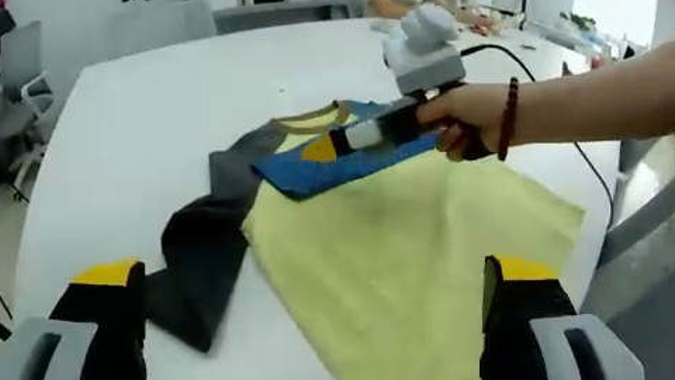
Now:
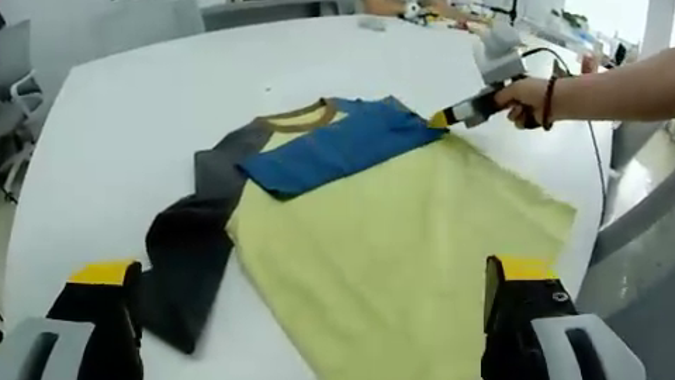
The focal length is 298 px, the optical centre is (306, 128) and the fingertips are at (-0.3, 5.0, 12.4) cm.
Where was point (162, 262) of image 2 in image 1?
[178, 260]
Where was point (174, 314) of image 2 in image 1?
[190, 311]
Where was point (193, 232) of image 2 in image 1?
[209, 231]
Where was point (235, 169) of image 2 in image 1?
[250, 170]
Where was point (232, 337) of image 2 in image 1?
[248, 334]
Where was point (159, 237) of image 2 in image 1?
[175, 235]
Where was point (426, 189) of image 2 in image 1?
[438, 190]
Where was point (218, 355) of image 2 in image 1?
[233, 352]
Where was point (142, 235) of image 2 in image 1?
[158, 234]
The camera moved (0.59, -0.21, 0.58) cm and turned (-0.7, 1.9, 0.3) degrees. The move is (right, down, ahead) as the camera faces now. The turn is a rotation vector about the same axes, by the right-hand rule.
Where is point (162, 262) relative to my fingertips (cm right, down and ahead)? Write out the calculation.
Same point in image 1: (178, 260)
Lens distortion: too large to triangulate
Depth ≈ 22.9 cm
Right of the camera ≈ -13.1 cm
Down from the camera ≈ 12.2 cm
From the fingertips = (right, down, depth) − fingertips = (-13.1, 12.2, 22.9) − (-0.3, 5.0, 12.4) = (-12.8, 7.2, 10.5) cm
If I closed now, would that point be between the fingertips? no
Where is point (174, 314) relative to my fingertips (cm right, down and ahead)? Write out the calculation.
Same point in image 1: (190, 311)
Lens distortion: too large to triangulate
Depth ≈ 18.6 cm
Right of the camera ≈ -10.5 cm
Down from the camera ≈ 14.8 cm
From the fingertips = (right, down, depth) − fingertips = (-10.5, 14.8, 18.6) − (-0.3, 5.0, 12.4) = (-10.2, 9.8, 6.2) cm
If I closed now, would that point be between the fingertips? no
